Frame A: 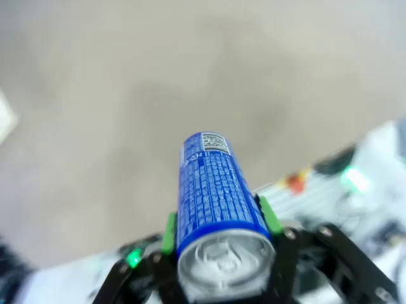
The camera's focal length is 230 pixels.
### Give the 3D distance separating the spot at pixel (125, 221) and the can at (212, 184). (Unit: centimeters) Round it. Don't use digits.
thirty-seven centimetres

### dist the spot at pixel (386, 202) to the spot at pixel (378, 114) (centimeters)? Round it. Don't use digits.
twenty-one centimetres

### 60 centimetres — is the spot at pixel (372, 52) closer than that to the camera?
yes

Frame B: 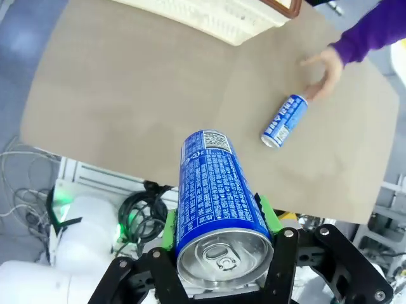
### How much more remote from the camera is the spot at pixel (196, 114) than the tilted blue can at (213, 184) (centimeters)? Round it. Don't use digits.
thirty-four centimetres

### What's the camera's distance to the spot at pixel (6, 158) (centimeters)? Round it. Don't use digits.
one hundred six centimetres

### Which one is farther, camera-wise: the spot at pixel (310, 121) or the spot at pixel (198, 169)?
the spot at pixel (310, 121)

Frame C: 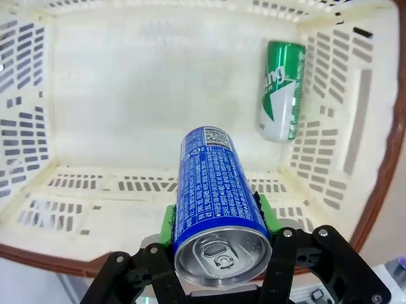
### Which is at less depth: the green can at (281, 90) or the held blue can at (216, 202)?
the held blue can

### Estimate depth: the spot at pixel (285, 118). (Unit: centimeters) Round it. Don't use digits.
twenty-eight centimetres

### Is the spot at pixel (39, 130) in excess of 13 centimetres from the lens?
yes

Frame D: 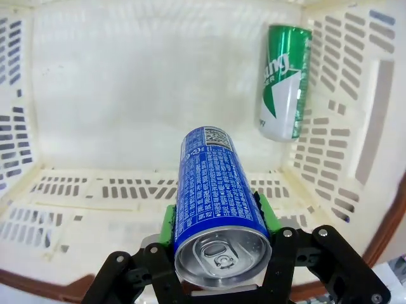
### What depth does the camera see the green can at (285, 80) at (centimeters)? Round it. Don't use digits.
twenty-three centimetres

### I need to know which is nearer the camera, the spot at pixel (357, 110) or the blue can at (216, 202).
the blue can at (216, 202)

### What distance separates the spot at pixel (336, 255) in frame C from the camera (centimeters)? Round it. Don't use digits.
eight centimetres

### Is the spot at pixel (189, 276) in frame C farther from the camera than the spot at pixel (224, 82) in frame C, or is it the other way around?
the spot at pixel (224, 82) in frame C

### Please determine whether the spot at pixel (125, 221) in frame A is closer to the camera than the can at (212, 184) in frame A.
no

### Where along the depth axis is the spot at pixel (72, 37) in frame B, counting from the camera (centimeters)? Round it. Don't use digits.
thirty-six centimetres

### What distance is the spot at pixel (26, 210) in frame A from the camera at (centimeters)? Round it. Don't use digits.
forty-four centimetres

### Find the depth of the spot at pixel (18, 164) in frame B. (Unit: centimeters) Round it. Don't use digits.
one hundred nine centimetres

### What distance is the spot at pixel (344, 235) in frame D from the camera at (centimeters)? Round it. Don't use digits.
seventeen centimetres

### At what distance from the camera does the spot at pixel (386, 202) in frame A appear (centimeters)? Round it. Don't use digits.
thirty-nine centimetres

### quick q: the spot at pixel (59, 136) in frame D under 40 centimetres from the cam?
yes

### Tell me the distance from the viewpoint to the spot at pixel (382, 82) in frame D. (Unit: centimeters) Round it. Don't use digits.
thirteen centimetres

